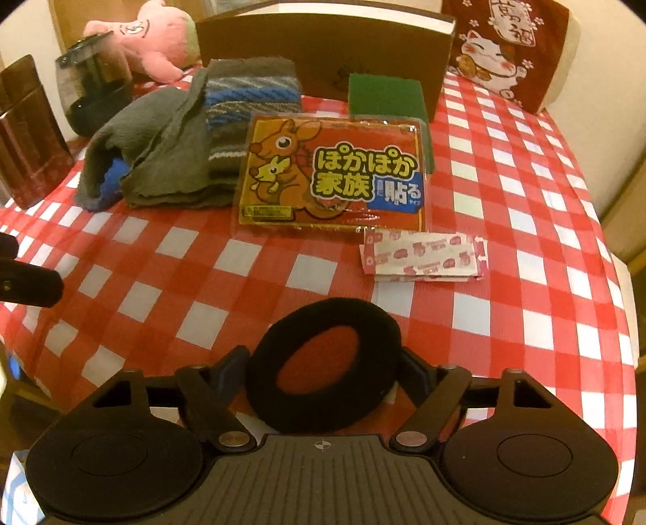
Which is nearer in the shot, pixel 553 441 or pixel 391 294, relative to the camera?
pixel 553 441

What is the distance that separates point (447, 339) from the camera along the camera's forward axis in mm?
167

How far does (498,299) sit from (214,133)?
0.265 metres

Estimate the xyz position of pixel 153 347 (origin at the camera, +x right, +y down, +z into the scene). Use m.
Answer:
(-0.105, 0.042, 0.163)

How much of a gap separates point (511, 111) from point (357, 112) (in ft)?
1.065

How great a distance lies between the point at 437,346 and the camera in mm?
165

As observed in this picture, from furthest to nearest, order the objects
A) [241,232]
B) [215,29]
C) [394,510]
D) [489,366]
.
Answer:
[215,29]
[241,232]
[489,366]
[394,510]

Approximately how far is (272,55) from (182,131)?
0.167 metres

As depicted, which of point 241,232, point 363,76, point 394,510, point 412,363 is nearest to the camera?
point 394,510

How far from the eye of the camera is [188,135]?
24.6cm

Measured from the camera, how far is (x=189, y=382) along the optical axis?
83 mm

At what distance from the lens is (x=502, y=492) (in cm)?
3.6

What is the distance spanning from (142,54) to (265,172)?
43.6 centimetres

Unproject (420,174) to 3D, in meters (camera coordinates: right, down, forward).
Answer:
(0.075, -0.079, 0.211)

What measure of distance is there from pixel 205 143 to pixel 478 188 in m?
0.257

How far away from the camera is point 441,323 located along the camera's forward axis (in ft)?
0.569

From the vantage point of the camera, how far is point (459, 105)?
0.345 meters

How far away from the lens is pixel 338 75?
301 millimetres

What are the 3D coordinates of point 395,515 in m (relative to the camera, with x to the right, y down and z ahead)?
(0.012, 0.038, 0.036)

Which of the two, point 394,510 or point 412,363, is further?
point 412,363

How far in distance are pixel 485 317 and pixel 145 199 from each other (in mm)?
281

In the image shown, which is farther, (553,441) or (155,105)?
(155,105)

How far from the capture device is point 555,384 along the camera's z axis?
0.145m
